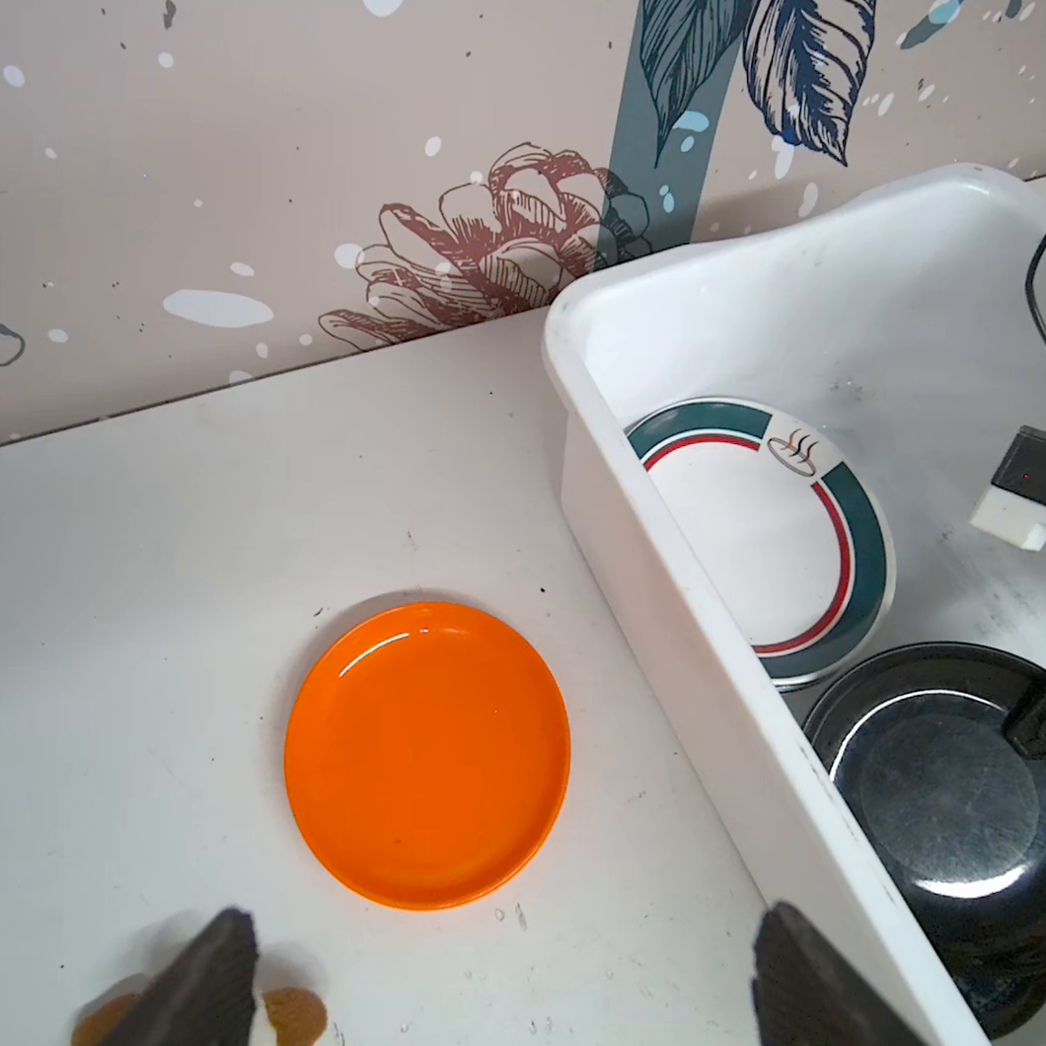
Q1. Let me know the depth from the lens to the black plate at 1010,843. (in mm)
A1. 337 mm.

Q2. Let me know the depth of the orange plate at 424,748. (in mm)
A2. 366 mm.

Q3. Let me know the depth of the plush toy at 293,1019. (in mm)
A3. 295 mm.

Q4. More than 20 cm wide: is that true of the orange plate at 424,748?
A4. No.

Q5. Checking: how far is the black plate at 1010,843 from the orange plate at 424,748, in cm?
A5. 30.4 cm.

